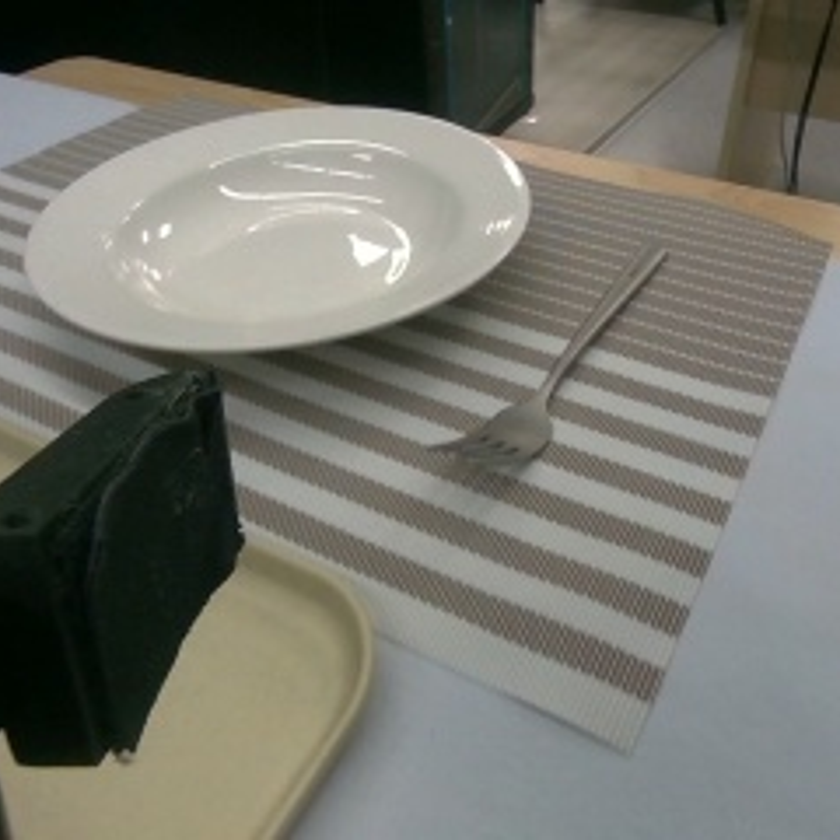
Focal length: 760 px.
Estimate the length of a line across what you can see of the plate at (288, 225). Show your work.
True span ≈ 20.8 cm
Edges: (25, 265), (527, 193)
Span in the image = √((527 - 25)² + (265 - 193)²) = 507 px
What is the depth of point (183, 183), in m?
0.373
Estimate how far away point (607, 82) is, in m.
2.568
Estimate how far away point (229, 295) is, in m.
0.336
